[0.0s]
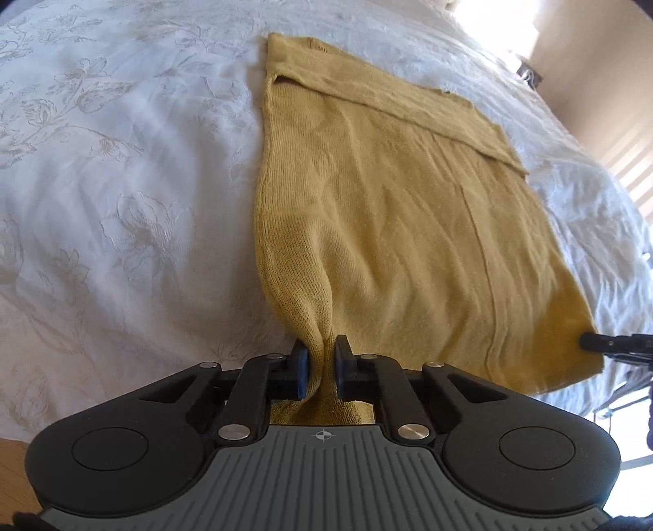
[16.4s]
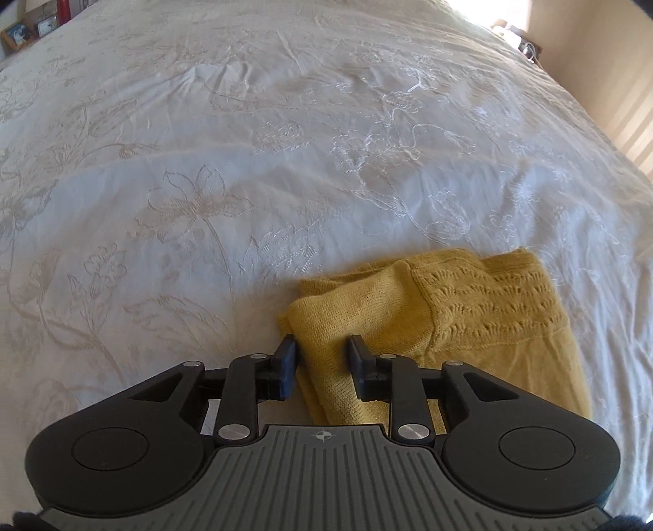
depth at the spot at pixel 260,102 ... 26.5 centimetres
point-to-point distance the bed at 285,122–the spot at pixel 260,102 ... 4.5 centimetres
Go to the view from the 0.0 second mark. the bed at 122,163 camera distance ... 17.0 centimetres
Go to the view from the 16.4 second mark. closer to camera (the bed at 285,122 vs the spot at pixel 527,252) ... the spot at pixel 527,252
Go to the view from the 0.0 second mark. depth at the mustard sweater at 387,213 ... 23.3 centimetres
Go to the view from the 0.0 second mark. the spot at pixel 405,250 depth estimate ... 21.7 centimetres
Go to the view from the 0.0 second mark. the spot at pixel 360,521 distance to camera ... 3.7 centimetres
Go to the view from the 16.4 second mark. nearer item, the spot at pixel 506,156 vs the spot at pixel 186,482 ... the spot at pixel 186,482
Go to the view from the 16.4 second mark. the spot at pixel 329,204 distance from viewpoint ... 21.0 centimetres
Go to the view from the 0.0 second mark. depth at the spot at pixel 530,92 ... 90.0 centimetres
